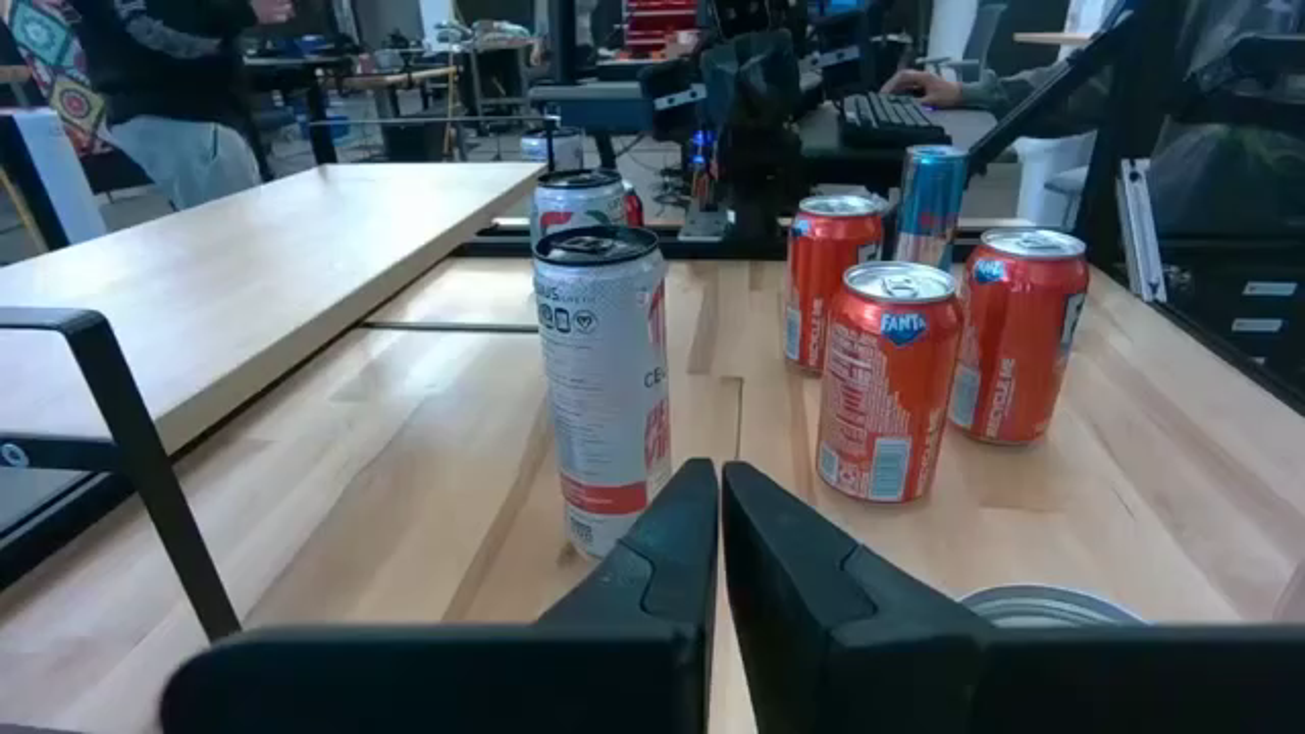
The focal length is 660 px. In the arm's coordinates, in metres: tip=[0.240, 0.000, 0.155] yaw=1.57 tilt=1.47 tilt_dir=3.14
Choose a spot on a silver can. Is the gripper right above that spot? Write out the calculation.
Silver can: at (578, 194)
Where the gripper would land: below the picture
Error right in the picture ≈ -0.058 m
Error up in the picture ≈ 0.310 m
Picture right, in the arm's axes = (cos(yaw), sin(yaw)) = (cos(1.57), sin(1.57)) = (0.001, 1.000)
Picture up, in the arm's axes = (-sin(yaw), cos(yaw)) = (-1.000, 0.001)
Move = error right × picture right + error up × picture up = -0.058 × (0.001, 1.000) + 0.310 × (-1.000, 0.001) = (-0.310, -0.058) m
Goal = tip + move = (0.240, 0.000) + (-0.310, -0.058) = (-0.070, -0.058) m
Length of the move = √((-0.310)² + (-0.058)²) = 0.315 m
Lined up (within 0.02 m)? 0.315 ≥ 0.02, so no
